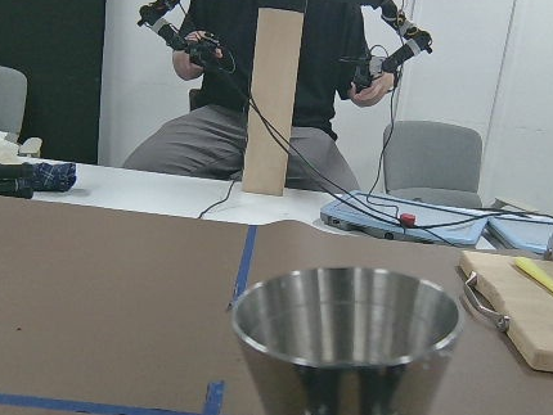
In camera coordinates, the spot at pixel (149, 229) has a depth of 26 inches.
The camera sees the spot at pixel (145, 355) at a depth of 16 inches.
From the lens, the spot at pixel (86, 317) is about 18 inches away.
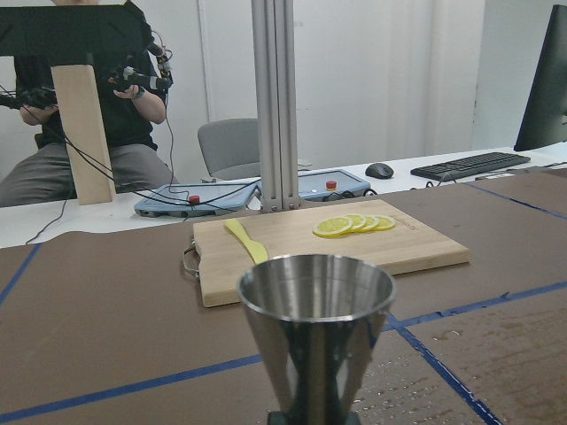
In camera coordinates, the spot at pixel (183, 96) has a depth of 96 inches.
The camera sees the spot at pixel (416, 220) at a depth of 24 inches.
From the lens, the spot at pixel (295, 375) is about 5 inches away.
